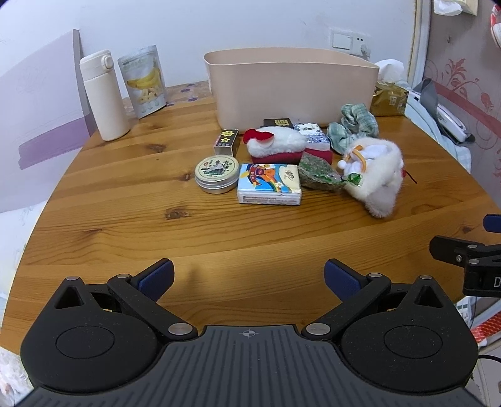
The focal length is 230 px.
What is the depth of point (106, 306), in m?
0.081
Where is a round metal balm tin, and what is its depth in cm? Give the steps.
Location: (216, 174)
Edges: (194, 174), (238, 174)
Apparent span = 238 − 194 = 44 px
Real span ≈ 5.0 cm
Distance from the camera = focal length × real span ÷ apparent span = 230 × 5.0 ÷ 44 = 26.1 cm
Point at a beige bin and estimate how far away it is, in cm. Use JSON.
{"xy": [303, 85], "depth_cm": 29.7}
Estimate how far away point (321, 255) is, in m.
0.198
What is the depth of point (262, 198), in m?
0.238
